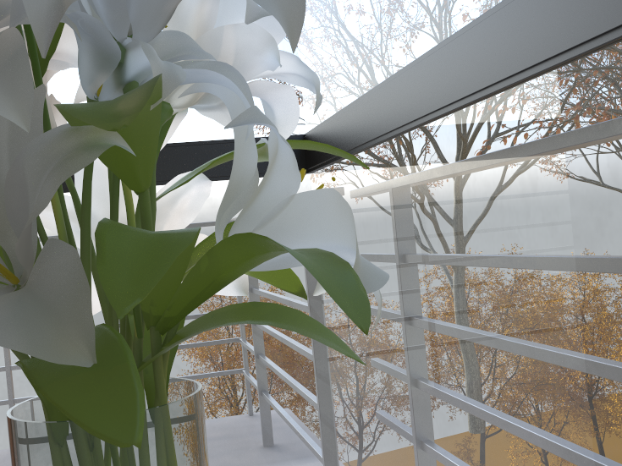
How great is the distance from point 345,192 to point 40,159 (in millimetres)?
3151

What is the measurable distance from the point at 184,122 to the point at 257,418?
165 inches

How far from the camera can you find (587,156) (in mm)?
2619

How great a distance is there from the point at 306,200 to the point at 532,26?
1.33 ft

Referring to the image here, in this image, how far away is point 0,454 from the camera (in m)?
6.18

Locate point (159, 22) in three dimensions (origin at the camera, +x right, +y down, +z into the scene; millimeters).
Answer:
(-90, -125, 442)

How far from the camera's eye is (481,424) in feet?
65.4

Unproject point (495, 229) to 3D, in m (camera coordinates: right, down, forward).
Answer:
(0.70, -0.01, 2.86)

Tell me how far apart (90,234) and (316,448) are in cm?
643

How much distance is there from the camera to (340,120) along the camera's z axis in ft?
4.81

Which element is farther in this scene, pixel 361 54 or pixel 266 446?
pixel 361 54

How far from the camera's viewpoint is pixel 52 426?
1.60 ft

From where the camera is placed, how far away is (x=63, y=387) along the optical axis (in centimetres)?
38

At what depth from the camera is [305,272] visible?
6752 mm

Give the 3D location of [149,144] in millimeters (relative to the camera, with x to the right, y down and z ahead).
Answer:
(-102, -56, 472)

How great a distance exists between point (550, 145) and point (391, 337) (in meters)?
1.99

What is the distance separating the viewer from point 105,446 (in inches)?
19.1

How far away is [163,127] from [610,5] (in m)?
0.40

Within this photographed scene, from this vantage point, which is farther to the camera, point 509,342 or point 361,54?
point 361,54

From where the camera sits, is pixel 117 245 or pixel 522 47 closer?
pixel 117 245

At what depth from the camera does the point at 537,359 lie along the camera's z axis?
14.7 ft

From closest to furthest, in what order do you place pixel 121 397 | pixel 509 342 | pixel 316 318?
pixel 121 397 < pixel 509 342 < pixel 316 318

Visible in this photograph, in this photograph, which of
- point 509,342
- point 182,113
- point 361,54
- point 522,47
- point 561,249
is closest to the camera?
point 182,113
